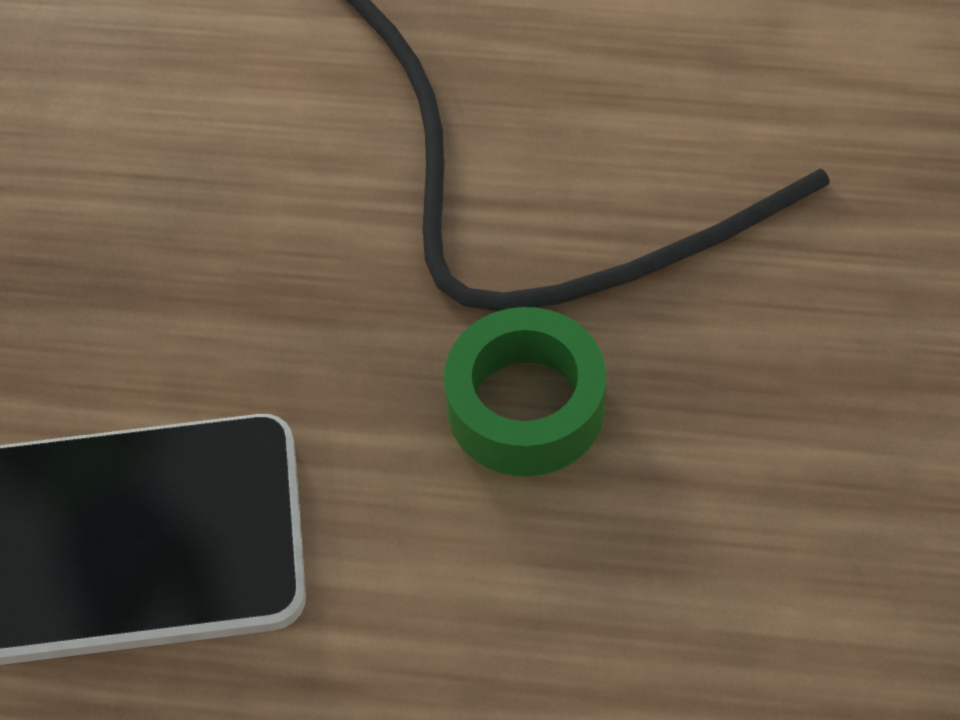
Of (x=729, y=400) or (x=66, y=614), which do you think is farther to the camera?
(x=729, y=400)

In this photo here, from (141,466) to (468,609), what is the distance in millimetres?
108

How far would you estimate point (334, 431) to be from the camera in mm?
549

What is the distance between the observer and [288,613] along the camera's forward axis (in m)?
0.51

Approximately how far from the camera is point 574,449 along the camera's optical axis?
1.753 feet

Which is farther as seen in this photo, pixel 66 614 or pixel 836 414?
pixel 836 414

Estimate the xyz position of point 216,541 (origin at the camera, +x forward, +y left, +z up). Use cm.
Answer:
(52.2, 7.7, -5.3)

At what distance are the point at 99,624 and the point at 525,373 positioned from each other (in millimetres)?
150

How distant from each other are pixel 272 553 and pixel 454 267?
0.12 m

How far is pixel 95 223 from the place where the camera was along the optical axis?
1.953 feet

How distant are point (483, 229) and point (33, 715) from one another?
0.21 meters

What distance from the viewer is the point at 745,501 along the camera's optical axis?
531 millimetres

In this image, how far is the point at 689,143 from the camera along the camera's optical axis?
0.60 meters

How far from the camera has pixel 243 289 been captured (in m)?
0.58

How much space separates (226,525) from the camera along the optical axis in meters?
0.52

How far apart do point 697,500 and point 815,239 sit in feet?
0.34

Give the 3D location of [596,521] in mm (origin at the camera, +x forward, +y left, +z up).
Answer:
(530, -35, -48)

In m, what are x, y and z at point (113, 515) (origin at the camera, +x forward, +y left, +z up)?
(0.528, 0.108, -0.046)

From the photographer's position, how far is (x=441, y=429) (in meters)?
0.55

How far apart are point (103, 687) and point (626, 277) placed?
20.5 cm
